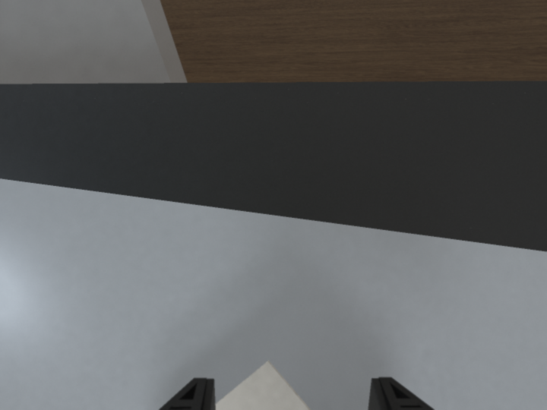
1. farther from camera: pixel (346, 163) or pixel (245, 310)?
pixel (346, 163)
2. In this picture, how far from the camera is pixel (23, 347)? (Unit: inches) A rough figure will do. Leave out the unit.
13
3. Give me the range from the camera to pixel (188, 30). (Unit: inches) A rough figure will do. Leave out the unit.
98
4. Is the camera more than 9 in away from pixel (135, 115)?
yes
